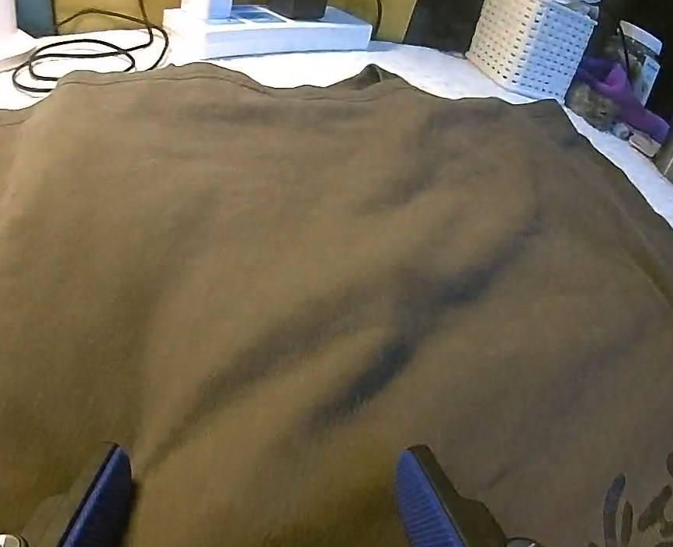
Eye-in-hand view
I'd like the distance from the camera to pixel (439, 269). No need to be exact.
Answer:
approximately 20 cm
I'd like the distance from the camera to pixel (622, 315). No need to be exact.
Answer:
approximately 22 cm
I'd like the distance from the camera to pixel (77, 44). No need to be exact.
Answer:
approximately 32 cm
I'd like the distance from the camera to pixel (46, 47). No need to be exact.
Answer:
approximately 29 cm
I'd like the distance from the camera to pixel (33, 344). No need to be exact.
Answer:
approximately 11 cm
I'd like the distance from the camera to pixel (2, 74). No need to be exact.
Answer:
approximately 26 cm
